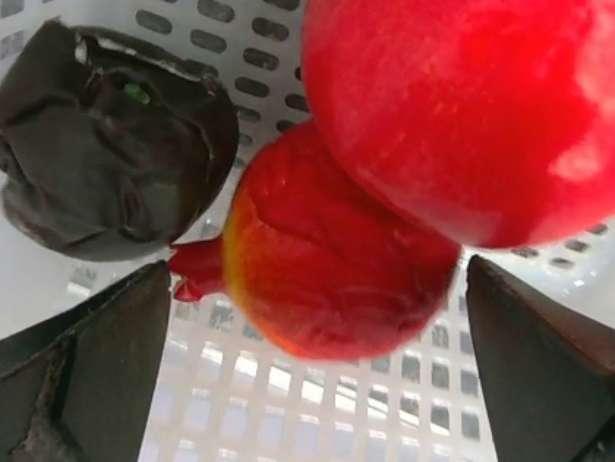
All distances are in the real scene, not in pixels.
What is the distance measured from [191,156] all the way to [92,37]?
0.136 feet

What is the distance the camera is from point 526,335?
0.337 ft

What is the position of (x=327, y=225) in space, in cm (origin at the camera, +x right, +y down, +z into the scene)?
(0.5, -0.1, 13.0)

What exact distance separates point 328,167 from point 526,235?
0.047 meters

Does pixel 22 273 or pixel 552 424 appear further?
pixel 22 273

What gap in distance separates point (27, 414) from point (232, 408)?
0.296 ft

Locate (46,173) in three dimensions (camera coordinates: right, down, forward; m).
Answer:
(-0.061, -0.013, 0.134)

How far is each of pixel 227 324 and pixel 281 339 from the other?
39 millimetres

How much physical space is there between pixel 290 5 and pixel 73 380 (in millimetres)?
111

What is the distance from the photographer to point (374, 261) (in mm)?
129

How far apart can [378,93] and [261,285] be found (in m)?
0.057

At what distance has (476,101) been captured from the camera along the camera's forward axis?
0.295 feet

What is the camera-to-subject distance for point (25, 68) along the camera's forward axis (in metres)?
0.135

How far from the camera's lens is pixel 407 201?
0.107m

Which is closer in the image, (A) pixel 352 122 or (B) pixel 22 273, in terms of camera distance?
(A) pixel 352 122

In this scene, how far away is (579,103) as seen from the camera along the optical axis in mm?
86

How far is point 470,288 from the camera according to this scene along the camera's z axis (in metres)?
0.142

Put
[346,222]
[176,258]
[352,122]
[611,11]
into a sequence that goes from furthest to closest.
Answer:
[176,258], [346,222], [352,122], [611,11]

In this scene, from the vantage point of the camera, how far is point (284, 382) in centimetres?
17.1

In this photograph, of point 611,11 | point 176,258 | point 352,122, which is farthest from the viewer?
point 176,258

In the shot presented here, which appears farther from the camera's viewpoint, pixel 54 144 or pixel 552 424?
pixel 54 144

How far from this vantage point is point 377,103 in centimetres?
9.8

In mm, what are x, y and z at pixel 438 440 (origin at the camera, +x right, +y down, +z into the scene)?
(40, 63, 175)
